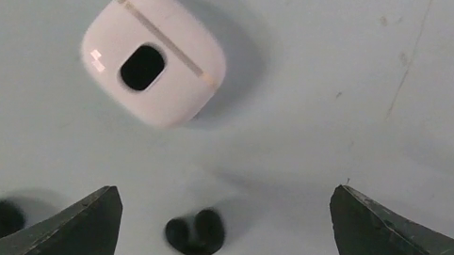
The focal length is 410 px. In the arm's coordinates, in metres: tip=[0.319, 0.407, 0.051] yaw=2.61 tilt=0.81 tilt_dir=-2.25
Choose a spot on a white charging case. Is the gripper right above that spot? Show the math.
White charging case: at (152, 53)
Going straight down, the gripper lands at: (214, 180)
Gap right in the image ≈ -0.026 m
Gap up in the image ≈ 0.053 m
Image right, in the arm's axes = (cos(yaw), sin(yaw)) = (cos(2.61), sin(2.61)) = (-0.862, 0.507)
Image up, in the arm's axes = (-sin(yaw), cos(yaw)) = (-0.507, -0.862)
Move = gap right · image right + gap up · image up = -0.026 · (-0.862, 0.507) + 0.053 · (-0.507, -0.862) = (-0.004, -0.059) m
Target = tip + move = (0.319, 0.407) + (-0.004, -0.059) = (0.315, 0.348) m
Distance to move = √((-0.004)² + (-0.059)²) = 0.059 m
Lined up (within 0.02 m)? 0.059 ≥ 0.02, so no
